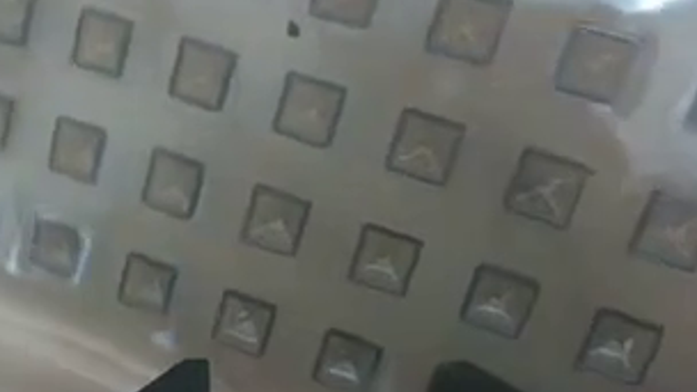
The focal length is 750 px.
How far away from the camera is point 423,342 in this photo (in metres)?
0.105

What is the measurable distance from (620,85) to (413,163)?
26 mm

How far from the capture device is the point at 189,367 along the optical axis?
0.323ft

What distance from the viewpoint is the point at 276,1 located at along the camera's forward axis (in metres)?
0.099

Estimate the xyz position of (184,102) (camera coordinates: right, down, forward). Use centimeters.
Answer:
(-2.3, -1.3, 10.4)

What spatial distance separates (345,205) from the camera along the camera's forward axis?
0.103 meters

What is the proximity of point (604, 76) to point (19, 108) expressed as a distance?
0.080 m

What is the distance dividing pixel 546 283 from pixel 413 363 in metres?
0.021

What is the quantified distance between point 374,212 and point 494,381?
2.7 centimetres

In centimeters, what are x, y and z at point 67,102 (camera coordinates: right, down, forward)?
(-4.1, -1.4, 10.6)

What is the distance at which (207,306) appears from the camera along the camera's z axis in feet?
0.357

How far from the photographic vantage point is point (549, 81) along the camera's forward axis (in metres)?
0.097

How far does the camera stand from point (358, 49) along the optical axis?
0.099 metres

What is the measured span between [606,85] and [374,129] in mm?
28

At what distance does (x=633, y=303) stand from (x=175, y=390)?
5.9 centimetres

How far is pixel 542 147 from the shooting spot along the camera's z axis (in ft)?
0.322

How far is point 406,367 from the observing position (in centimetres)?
10.6

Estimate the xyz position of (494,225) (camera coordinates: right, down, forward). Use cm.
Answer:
(1.9, 0.4, 10.1)
